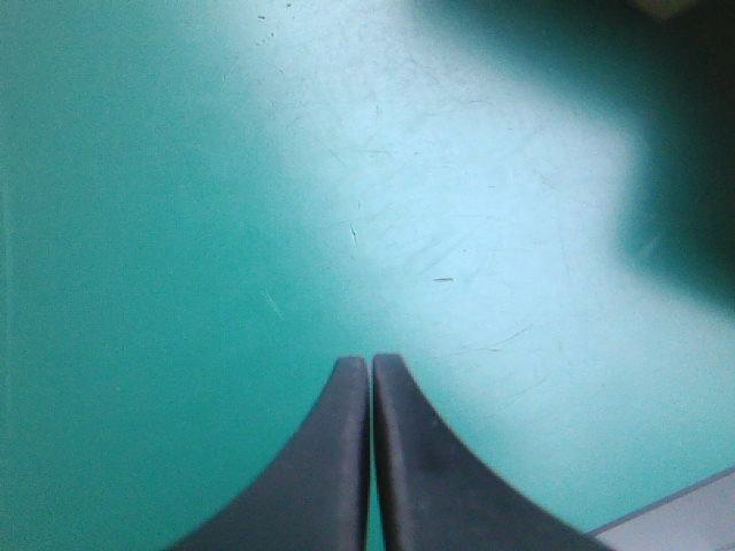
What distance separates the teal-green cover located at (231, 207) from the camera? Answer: 11.5 inches
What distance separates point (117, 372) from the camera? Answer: 11.1 inches
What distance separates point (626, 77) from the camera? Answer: 11.2 inches
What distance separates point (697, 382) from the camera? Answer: 10.0 inches
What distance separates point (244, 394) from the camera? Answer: 10.7 inches
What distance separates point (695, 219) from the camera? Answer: 10.5 inches
